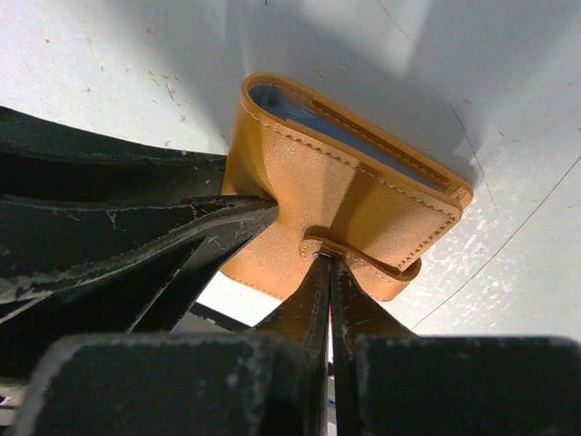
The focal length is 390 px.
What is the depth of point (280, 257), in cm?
16.1
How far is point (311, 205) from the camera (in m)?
0.131
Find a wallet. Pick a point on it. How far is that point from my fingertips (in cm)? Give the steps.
Where the fingertips would meet: pixel (330, 264), depth ≈ 14.9 cm
Wallet: pixel (369, 200), depth ≈ 11.9 cm
Ahead = object depth − fingertip depth = 11.9 − 14.9 = -3.0 cm
Right of the fingertips ≈ 1.2 cm
Down from the fingertips ≈ -2.3 cm
Straight-line distance = √(ahead² + right² + down²) = √((-3.0)² + 1.2² + (-2.3)²) = 4.0 cm
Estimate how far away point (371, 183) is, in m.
0.114
